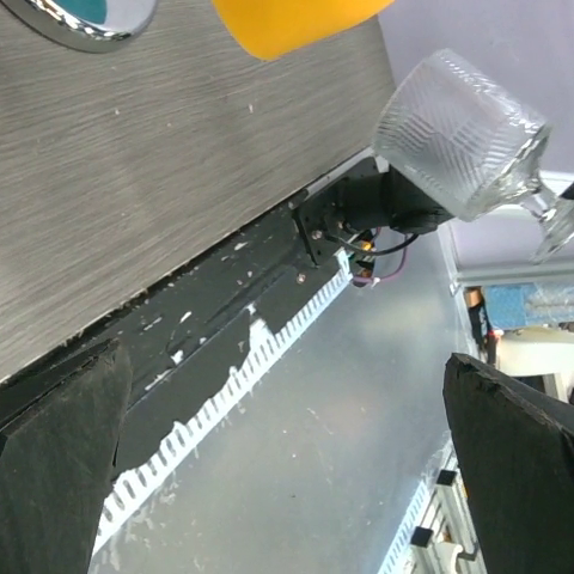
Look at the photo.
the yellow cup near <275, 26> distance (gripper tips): 6 inches
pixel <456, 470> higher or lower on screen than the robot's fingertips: lower
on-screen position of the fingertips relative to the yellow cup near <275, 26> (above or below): below
